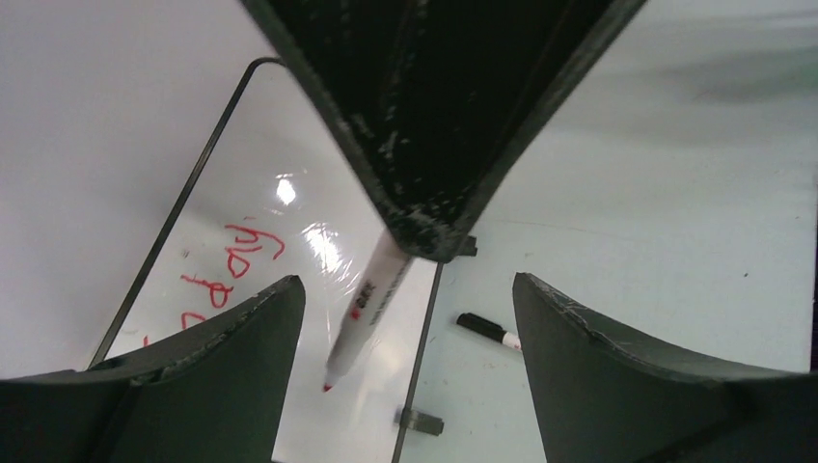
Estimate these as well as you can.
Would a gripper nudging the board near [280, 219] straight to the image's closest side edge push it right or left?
Left
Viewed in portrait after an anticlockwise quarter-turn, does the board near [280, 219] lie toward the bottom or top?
Bottom
